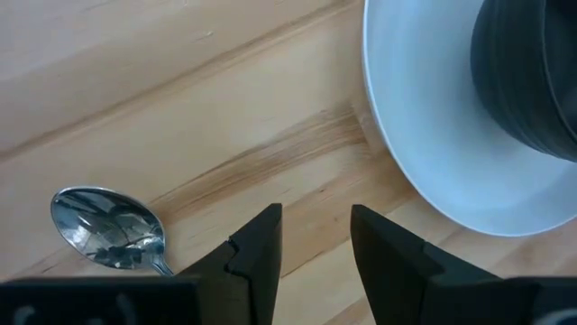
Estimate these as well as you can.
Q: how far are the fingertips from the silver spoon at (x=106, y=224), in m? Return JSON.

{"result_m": 0.123}

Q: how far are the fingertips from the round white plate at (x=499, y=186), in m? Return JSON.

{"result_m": 0.195}

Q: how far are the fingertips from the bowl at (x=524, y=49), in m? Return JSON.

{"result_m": 0.137}

